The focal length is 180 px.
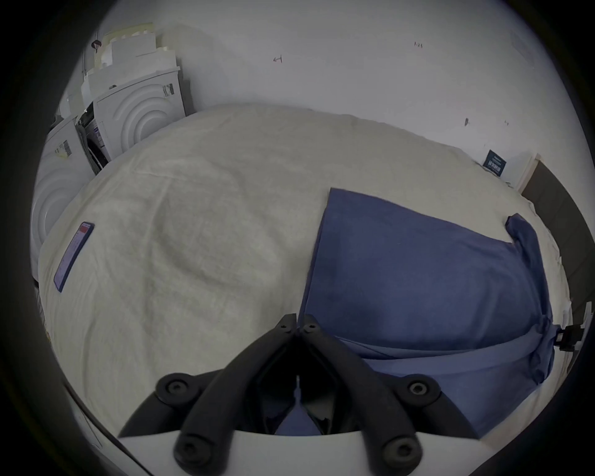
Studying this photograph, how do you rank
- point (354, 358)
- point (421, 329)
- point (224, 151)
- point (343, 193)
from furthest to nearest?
point (224, 151) → point (343, 193) → point (421, 329) → point (354, 358)

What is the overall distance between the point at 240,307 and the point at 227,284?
26 mm

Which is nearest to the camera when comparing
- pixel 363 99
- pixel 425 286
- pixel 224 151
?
pixel 425 286

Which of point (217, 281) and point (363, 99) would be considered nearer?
point (217, 281)

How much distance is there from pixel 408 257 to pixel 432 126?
2.891 feet

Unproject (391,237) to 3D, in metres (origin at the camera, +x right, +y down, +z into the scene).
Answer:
(0.107, -0.001, 0.183)

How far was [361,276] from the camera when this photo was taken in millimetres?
155

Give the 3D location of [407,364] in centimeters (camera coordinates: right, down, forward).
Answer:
(9.1, 10.5, 10.3)

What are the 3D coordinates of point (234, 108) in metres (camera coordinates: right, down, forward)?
(-0.300, -0.615, 0.649)

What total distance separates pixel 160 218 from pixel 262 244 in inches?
6.41

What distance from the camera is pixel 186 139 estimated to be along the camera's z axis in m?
0.384

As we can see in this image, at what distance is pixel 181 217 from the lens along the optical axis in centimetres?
19.9

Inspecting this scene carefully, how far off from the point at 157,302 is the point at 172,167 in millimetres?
282

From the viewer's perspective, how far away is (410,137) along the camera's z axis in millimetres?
494

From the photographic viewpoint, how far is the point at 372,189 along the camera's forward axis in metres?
0.242

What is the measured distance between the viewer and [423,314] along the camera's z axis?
5.08 inches

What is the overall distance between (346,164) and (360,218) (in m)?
0.139

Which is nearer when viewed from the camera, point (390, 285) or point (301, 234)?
point (390, 285)

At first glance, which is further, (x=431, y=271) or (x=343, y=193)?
(x=343, y=193)

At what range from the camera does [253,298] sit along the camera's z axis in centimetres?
14.3

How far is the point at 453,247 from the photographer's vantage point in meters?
0.175

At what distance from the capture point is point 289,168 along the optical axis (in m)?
0.266

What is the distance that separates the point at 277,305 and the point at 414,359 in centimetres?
13.1
